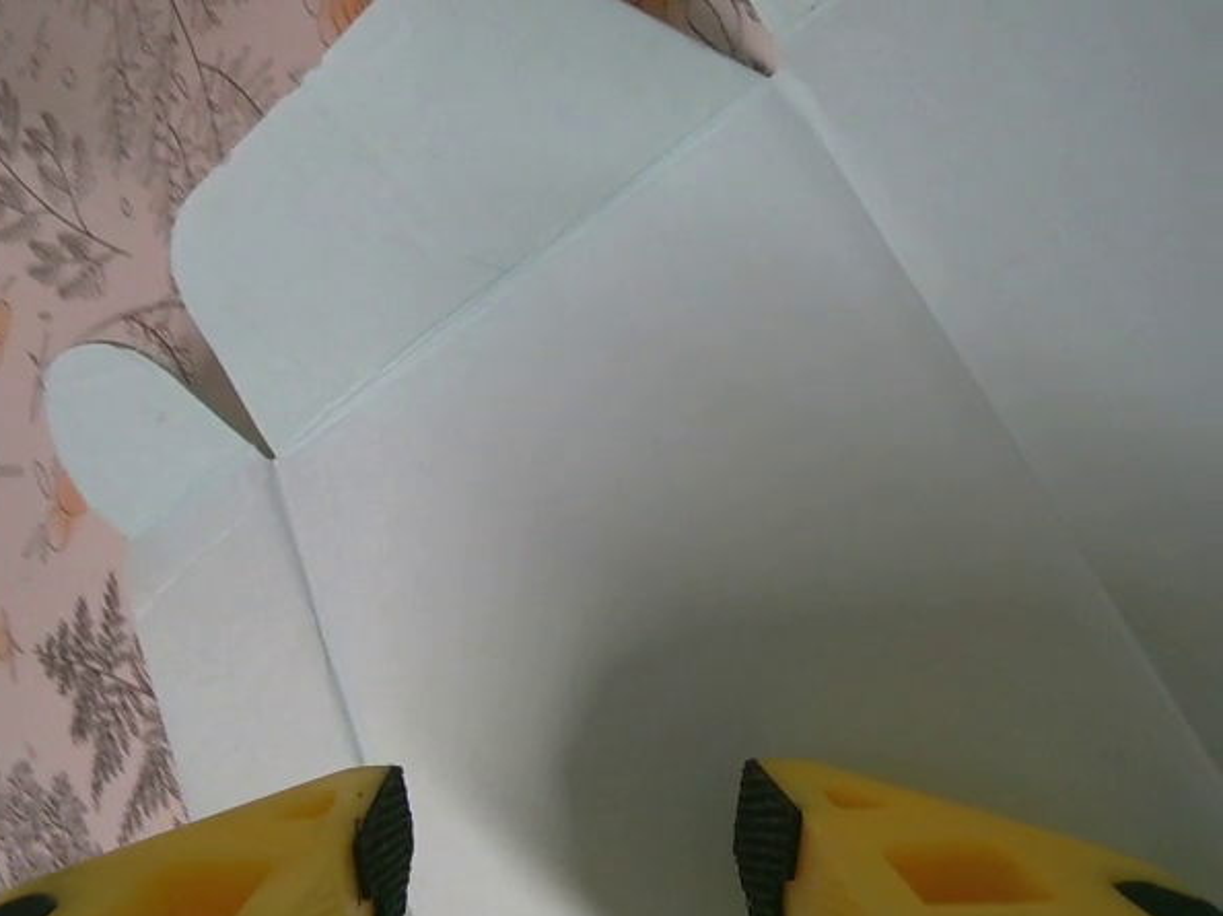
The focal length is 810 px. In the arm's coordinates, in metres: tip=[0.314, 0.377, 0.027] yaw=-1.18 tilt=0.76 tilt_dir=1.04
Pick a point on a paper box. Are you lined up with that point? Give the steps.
Paper box: at (688, 412)
Where the gripper would land, going straight down: (630, 777)
Offset right in the image ≈ 0.011 m
Offset up in the image ≈ 0.047 m
Image right, in the arm's axes = (cos(yaw), sin(yaw)) = (cos(-1.18), sin(-1.18)) = (0.381, -0.925)
Image up, in the arm's axes = (-sin(yaw), cos(yaw)) = (0.925, 0.381)
Move = offset right × image right + offset up × image up = 0.011 × (0.381, -0.925) + 0.047 × (0.925, 0.381) = (0.048, 0.008) m
Goal = tip + move = (0.314, 0.377) + (0.048, 0.008) = (0.362, 0.385) m
Distance to move = √(0.048² + 0.008²) = 0.049 m
Lined up (within 0.02 m)? 0.049 ≥ 0.02, so no
